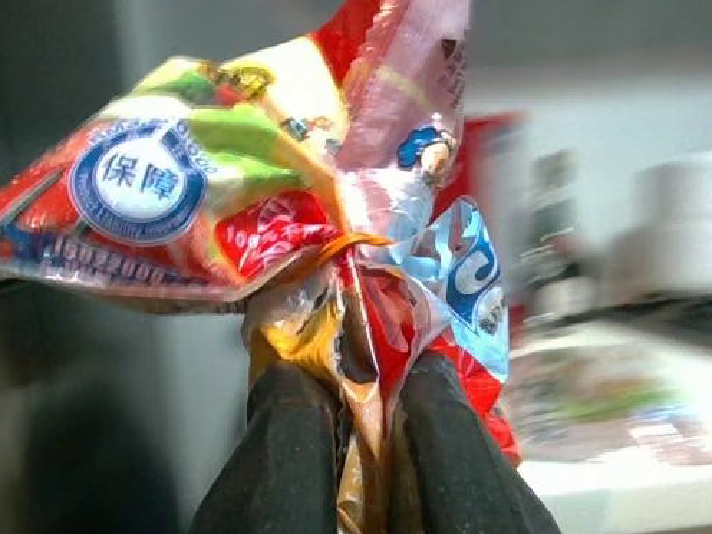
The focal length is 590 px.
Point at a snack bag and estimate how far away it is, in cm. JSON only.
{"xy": [270, 181], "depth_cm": 9.7}
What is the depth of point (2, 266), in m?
0.085
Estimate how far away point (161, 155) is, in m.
0.089
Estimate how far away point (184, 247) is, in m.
0.089
